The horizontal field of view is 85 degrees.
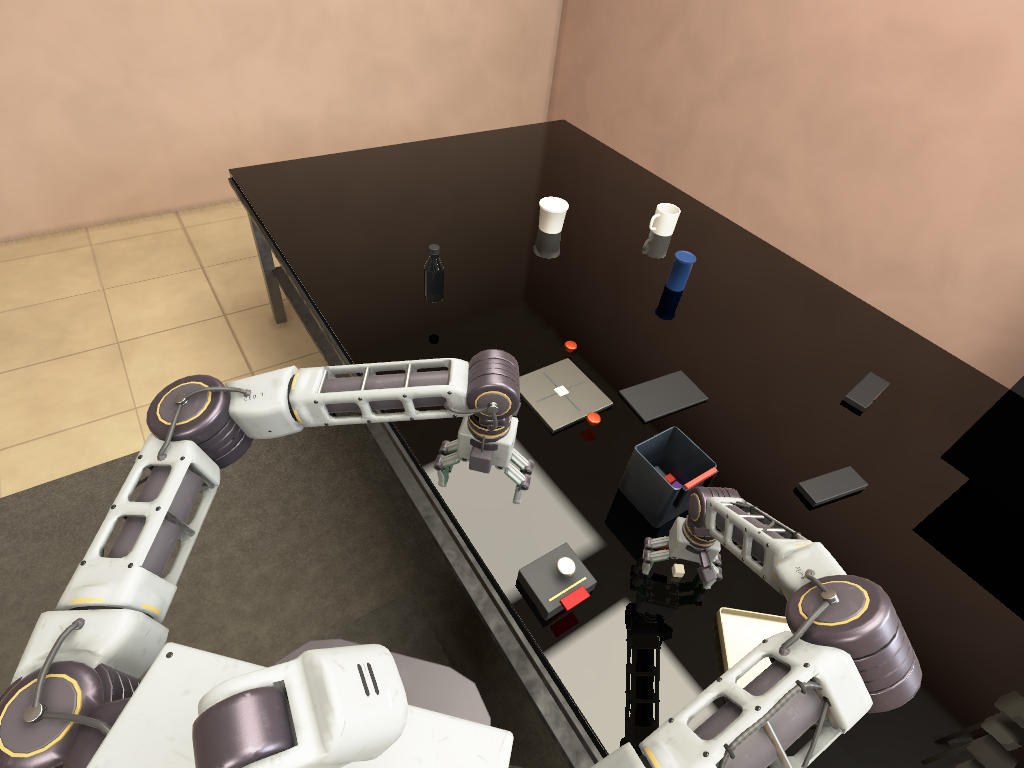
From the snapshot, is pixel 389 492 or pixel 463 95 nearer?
pixel 389 492

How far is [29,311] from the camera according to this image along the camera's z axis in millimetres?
2599

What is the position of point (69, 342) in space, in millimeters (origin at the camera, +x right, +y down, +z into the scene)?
(-1958, -184, 2483)

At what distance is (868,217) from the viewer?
8.777ft

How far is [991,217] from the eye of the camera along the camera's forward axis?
2.288 m

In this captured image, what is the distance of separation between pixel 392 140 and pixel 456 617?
125.33 inches

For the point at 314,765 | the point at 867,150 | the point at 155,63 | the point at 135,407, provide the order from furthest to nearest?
the point at 155,63
the point at 867,150
the point at 135,407
the point at 314,765

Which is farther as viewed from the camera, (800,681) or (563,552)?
(563,552)

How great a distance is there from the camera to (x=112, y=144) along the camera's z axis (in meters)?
2.949

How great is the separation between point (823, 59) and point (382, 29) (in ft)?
7.872

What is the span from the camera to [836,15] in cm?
250.9

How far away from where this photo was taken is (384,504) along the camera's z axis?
6.695 feet

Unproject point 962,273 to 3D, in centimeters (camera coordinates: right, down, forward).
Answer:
(195.4, -47.9, 243.4)

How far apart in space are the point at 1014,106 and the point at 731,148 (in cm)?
125.7

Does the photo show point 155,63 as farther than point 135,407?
Yes

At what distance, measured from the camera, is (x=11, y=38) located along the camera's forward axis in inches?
98.51

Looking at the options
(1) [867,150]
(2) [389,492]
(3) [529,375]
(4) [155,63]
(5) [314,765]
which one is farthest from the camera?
(4) [155,63]

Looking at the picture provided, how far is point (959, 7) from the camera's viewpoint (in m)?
2.158

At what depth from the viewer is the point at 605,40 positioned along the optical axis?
364.3 cm

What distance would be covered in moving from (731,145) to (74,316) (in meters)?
3.459

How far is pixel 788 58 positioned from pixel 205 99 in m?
3.032

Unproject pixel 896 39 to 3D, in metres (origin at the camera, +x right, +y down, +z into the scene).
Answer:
(1.614, -1.446, 2.356)

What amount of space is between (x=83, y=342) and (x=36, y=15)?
4.833 feet
